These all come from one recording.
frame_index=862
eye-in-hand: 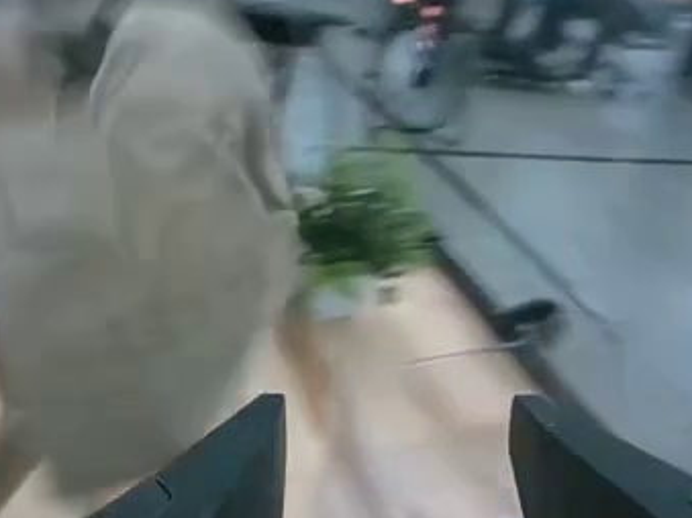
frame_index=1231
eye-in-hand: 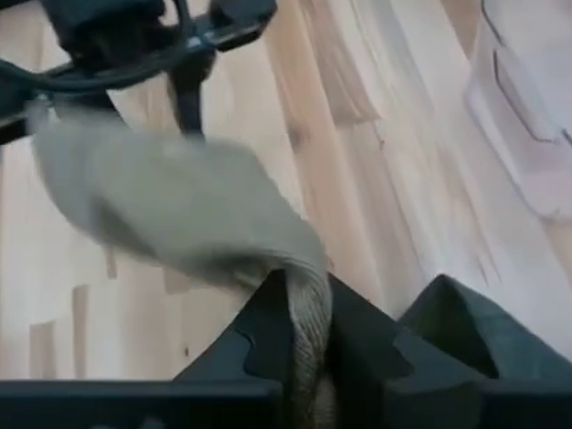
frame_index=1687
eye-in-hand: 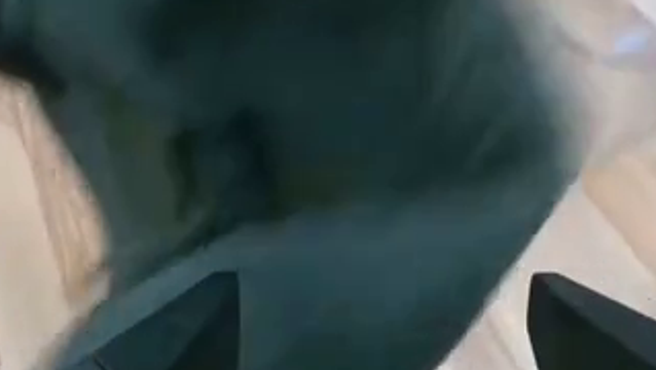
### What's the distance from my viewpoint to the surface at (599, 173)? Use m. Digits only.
0.4

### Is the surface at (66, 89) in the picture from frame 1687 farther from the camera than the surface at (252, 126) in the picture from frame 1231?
No.

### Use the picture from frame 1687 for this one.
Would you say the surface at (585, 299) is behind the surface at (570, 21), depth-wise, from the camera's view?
No.

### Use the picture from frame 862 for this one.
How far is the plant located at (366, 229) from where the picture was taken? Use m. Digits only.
0.6

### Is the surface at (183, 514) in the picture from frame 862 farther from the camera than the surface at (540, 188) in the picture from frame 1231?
No.

